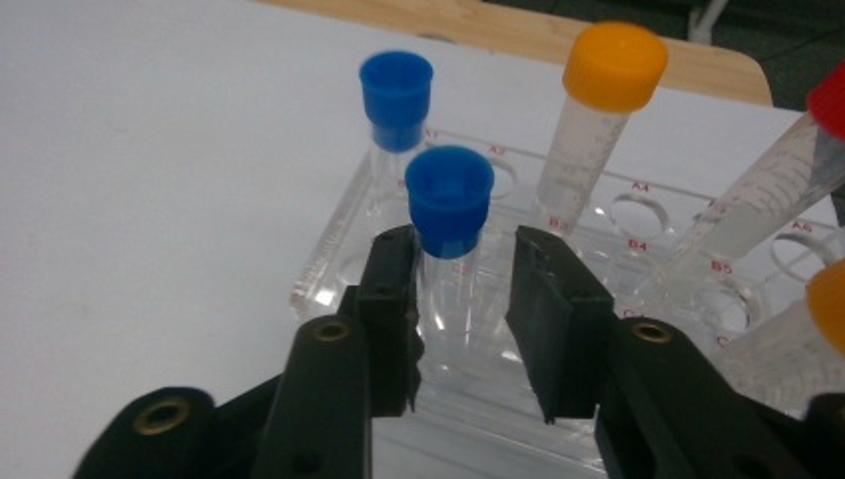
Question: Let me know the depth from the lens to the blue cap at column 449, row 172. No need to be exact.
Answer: 0.08 m

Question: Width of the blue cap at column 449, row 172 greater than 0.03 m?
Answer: no

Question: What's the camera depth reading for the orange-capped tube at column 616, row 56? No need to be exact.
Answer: 0.09 m

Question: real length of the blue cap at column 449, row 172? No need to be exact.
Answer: 0.02 m

